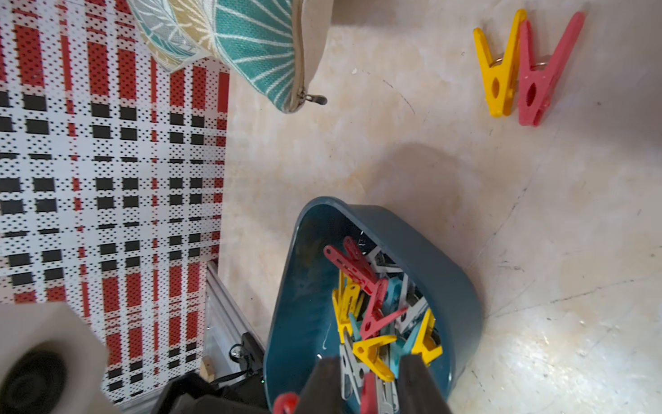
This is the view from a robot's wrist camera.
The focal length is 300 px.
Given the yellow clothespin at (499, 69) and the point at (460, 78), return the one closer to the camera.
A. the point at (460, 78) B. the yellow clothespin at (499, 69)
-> B
